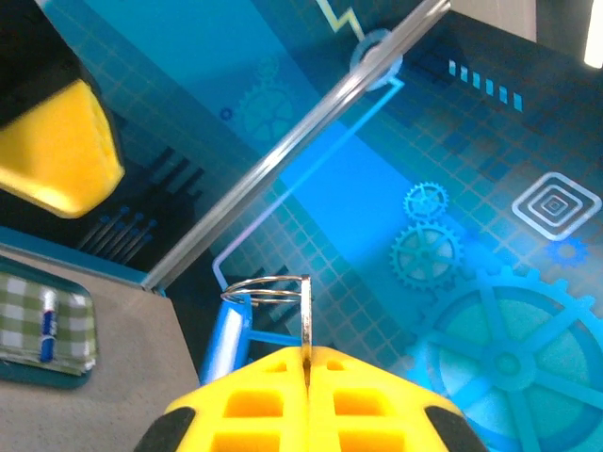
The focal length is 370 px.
<question>I'd like the distance from the camera to pixel [179, 170]. I need it in millimetres.</question>
<answer>~785 mm</answer>
<question>Give the depth of pixel [52, 399] relative to the camera. I need it in millimetres.</question>
<answer>~505 mm</answer>
<question>Depth estimate for pixel [324, 186], please. I need it in millimetres.</question>
<answer>~809 mm</answer>
<question>Please report the distance between the lens and pixel [348, 152]. I need it in millimetres.</question>
<answer>~811 mm</answer>
<question>What depth would a depth sensor at the camera report for pixel [539, 156]? I need it in millimetres.</question>
<answer>~605 mm</answer>
<question>Give me the range from the camera to pixel [200, 107]. I need it in millimetres.</question>
<answer>~717 mm</answer>
<question>What depth would a depth sensor at the camera report for pixel [132, 124]? I need it in millimetres.</question>
<answer>~673 mm</answer>
